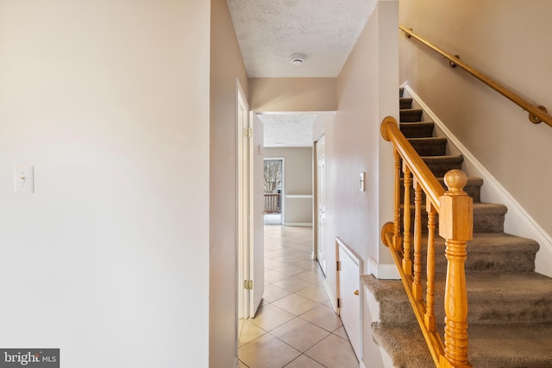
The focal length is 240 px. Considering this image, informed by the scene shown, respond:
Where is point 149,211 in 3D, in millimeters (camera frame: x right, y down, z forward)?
(-584, 128, 1104)

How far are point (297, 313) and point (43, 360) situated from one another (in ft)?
6.50

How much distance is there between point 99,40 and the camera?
1109mm

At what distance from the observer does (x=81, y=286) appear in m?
1.12

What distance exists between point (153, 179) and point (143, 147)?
157 mm

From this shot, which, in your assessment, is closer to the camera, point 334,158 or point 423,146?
point 423,146

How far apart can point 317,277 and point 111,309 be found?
9.40 feet

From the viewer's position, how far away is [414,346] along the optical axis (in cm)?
111

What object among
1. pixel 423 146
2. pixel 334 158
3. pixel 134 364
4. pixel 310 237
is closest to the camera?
pixel 134 364

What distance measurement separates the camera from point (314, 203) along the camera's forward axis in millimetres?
4301

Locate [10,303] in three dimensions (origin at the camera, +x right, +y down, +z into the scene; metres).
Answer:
(-1.25, 0.56, 1.12)

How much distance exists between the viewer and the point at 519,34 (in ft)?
5.14

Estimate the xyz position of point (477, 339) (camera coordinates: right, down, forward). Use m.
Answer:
(0.95, 0.74, 1.12)

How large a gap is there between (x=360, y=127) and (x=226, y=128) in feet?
3.20

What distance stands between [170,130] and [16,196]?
804 mm

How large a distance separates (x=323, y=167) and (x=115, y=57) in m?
2.79

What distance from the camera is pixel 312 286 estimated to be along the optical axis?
3162 mm

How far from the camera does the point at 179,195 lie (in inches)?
43.3

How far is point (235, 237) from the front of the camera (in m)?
1.74

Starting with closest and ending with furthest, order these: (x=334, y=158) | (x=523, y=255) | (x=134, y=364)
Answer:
(x=134, y=364) < (x=523, y=255) < (x=334, y=158)

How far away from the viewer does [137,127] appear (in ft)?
3.64

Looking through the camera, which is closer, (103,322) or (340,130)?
(103,322)

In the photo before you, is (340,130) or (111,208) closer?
(111,208)
